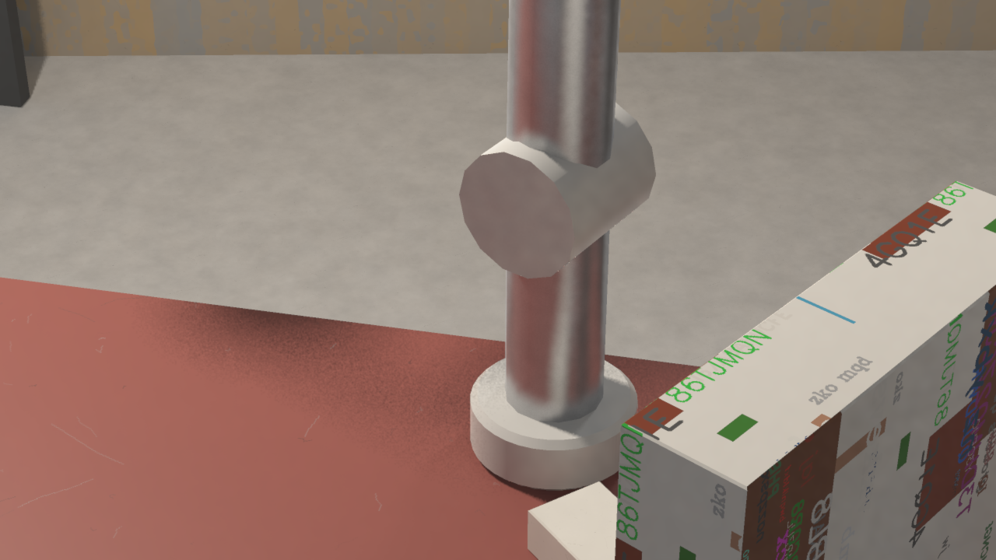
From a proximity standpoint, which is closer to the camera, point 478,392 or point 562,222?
point 562,222

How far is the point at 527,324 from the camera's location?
104.3cm

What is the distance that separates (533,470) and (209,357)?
0.231m

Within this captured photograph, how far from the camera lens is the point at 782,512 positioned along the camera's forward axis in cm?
63.9

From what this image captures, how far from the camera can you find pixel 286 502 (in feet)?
3.507

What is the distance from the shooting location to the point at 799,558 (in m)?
0.664

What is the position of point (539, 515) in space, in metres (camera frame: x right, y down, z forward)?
(0.022, 0.122, 1.018)

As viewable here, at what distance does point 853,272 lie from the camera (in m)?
0.714

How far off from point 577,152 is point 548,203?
1.16 inches

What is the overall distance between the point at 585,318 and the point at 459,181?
2.179 metres

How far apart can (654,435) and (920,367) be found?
0.109m

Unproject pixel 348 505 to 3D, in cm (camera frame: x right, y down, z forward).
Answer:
(-8.1, 12.2, 106.7)

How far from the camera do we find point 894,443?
0.689m

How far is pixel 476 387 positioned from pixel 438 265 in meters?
1.903

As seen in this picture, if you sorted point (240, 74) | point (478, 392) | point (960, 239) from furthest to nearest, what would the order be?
1. point (240, 74)
2. point (478, 392)
3. point (960, 239)

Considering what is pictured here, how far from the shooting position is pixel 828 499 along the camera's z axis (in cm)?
66.3

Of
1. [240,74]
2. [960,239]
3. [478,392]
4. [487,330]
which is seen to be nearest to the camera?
[960,239]

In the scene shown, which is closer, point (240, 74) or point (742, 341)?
point (742, 341)

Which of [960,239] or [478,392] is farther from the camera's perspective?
[478,392]

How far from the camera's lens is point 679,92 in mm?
3468

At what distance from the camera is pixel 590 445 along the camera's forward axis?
106.1 cm

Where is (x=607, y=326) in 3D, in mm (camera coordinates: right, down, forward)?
(159, 67, 2864)

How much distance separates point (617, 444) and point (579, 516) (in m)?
0.069
